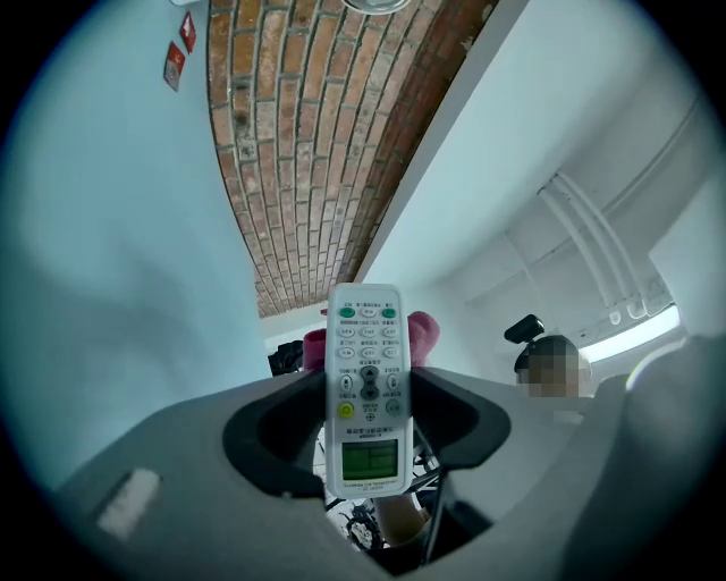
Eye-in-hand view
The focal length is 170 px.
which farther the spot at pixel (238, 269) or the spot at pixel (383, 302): the spot at pixel (238, 269)
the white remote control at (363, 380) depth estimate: 0.082 m
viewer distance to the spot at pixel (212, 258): 0.310 m
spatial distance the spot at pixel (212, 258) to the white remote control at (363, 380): 0.429 m
